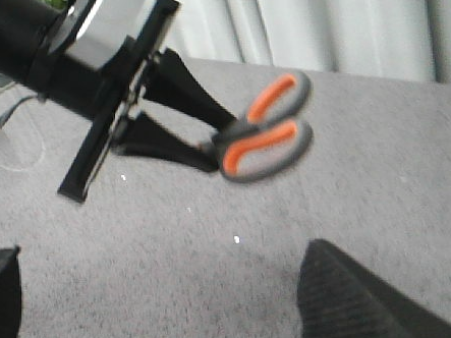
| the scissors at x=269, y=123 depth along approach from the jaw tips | 8.2 inches. |
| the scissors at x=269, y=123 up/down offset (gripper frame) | Down: 1.2 inches. |
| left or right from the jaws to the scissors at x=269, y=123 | Right. |
